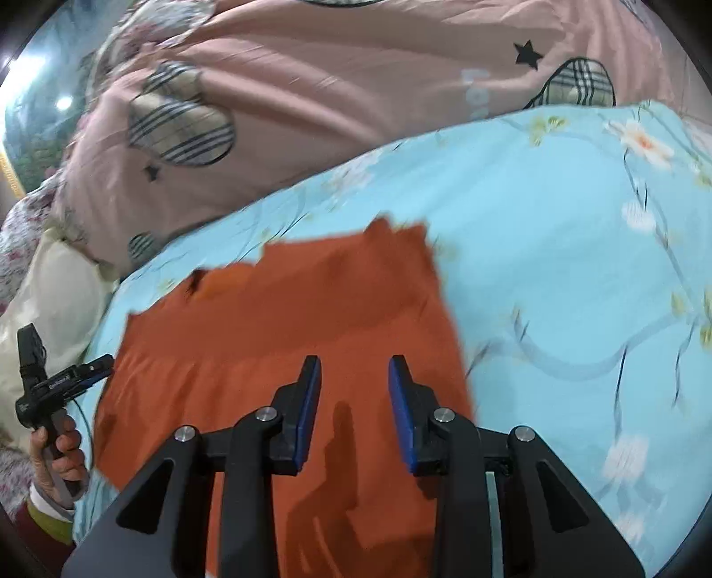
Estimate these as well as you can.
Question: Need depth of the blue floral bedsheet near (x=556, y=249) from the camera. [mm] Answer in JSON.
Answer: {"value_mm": 143}

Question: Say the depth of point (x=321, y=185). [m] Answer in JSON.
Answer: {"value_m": 0.313}

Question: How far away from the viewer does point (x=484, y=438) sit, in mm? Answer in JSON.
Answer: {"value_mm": 69}

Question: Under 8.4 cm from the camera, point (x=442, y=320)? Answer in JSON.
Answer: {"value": false}

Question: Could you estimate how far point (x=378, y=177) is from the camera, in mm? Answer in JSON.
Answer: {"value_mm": 276}

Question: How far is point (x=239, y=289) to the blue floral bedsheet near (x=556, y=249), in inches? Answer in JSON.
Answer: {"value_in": 10.7}

